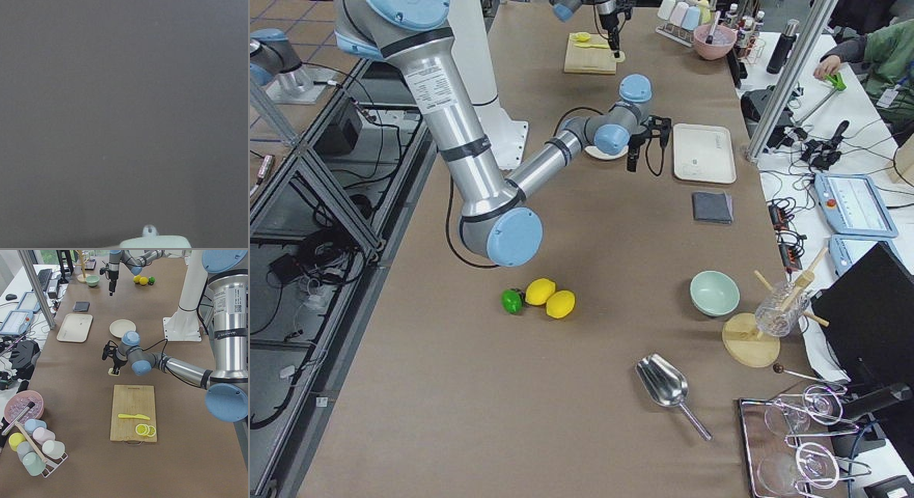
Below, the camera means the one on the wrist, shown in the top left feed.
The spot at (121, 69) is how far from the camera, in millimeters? Somewhere near 286mm.
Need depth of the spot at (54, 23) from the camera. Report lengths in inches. About 11.6in.
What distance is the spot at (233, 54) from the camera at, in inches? It's roughly 11.5in from the lens.
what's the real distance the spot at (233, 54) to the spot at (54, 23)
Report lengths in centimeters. I'd say 15.2cm.
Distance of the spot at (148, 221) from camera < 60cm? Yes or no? yes
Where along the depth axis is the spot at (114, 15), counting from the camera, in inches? Roughly 11.8in from the viewpoint.
